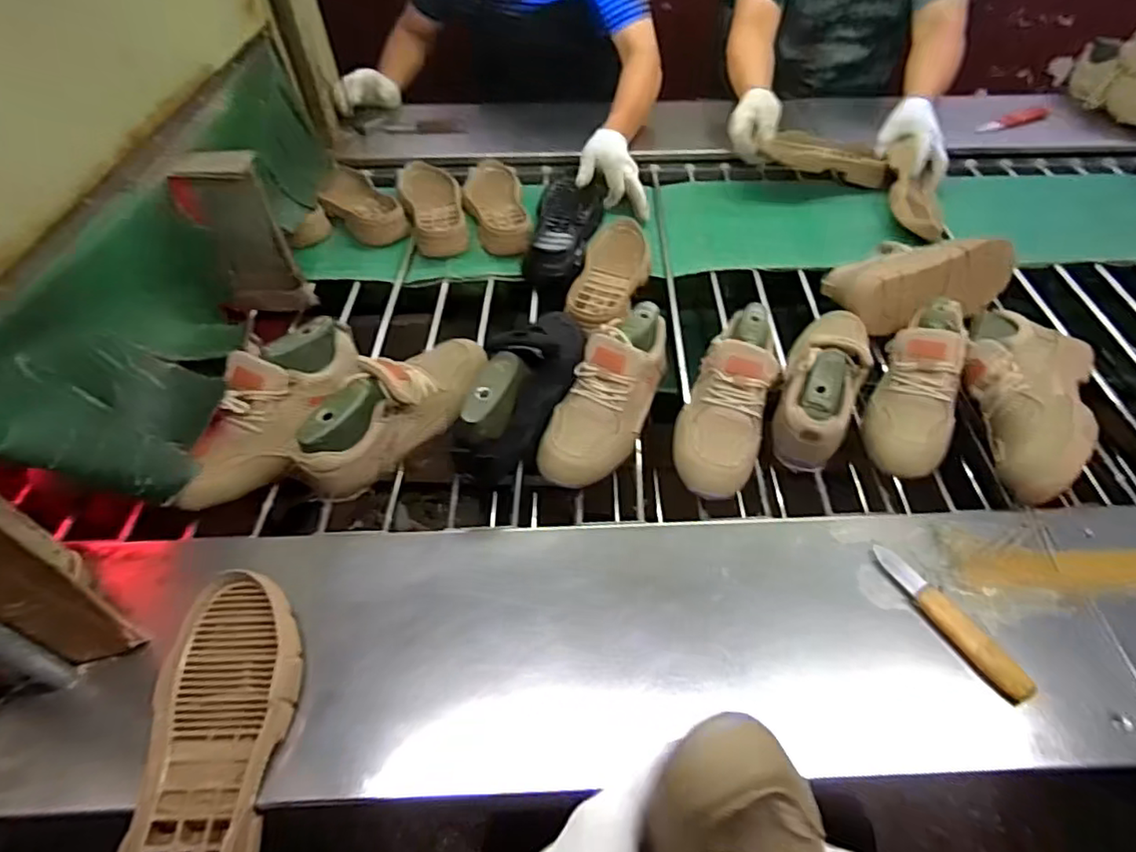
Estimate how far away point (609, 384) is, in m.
0.69
